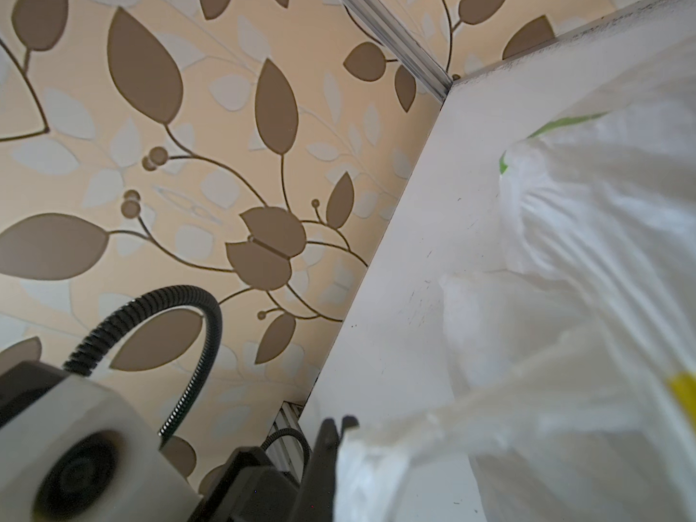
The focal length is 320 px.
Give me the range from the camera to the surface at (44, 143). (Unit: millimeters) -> 449
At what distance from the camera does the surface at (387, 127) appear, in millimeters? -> 702
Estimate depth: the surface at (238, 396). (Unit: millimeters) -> 645
